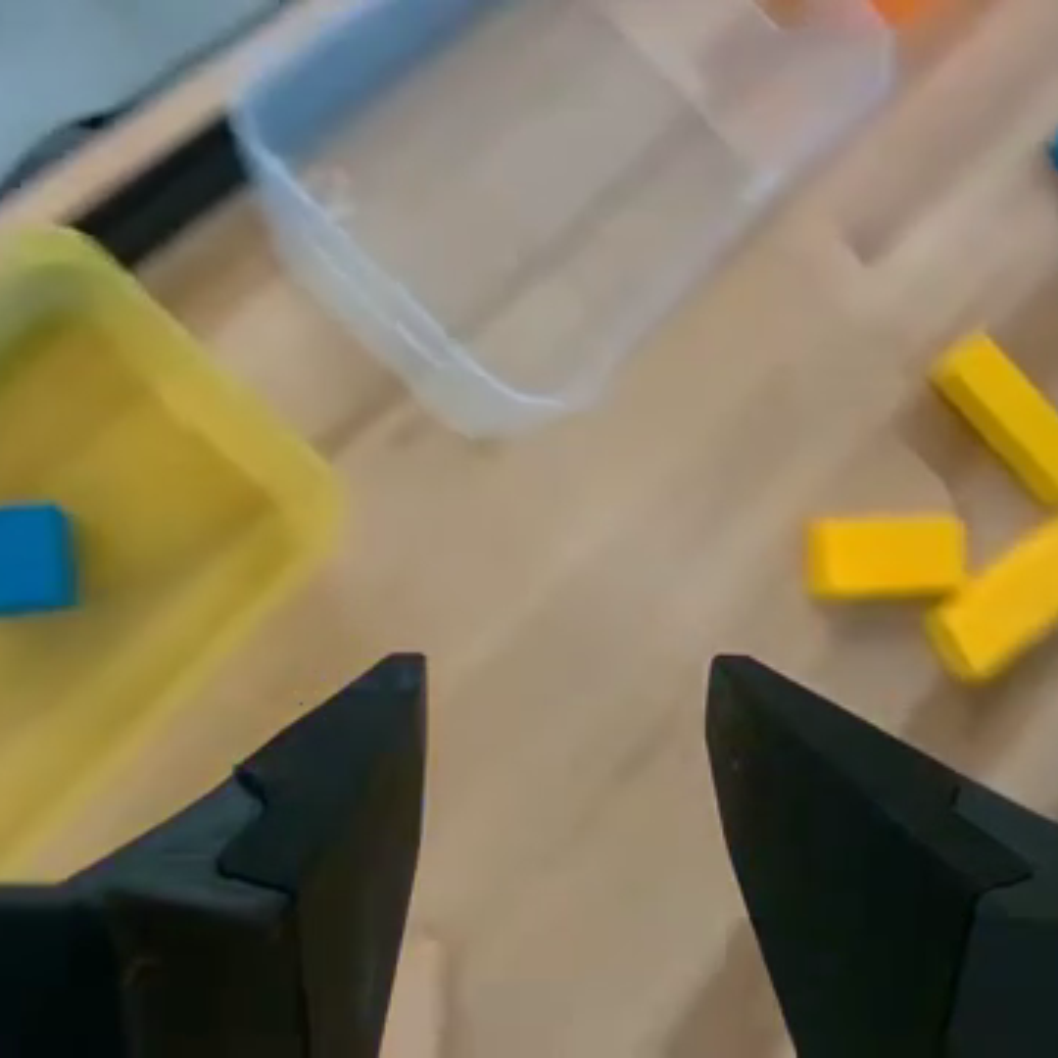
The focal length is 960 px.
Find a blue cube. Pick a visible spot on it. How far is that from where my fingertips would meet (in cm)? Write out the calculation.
Where the fingertips would meet: at (585, 704), depth ~ 11.0 cm
Blue cube: at (10, 542), depth ~ 28.0 cm
Ahead = object depth - fingertip depth = 28.0 - 11.0 = 17.0 cm
Right of the fingertips ~ -15.4 cm
Down from the fingertips ~ -1.8 cm
Total distance = sqrt(ahead**2 + right**2 + down**2) = sqrt(17.0**2 + (-15.4)**2 + (-1.8)**2) = 23.0 cm
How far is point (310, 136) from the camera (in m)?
0.348
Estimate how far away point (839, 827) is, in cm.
7.7
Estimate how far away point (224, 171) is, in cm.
33.2
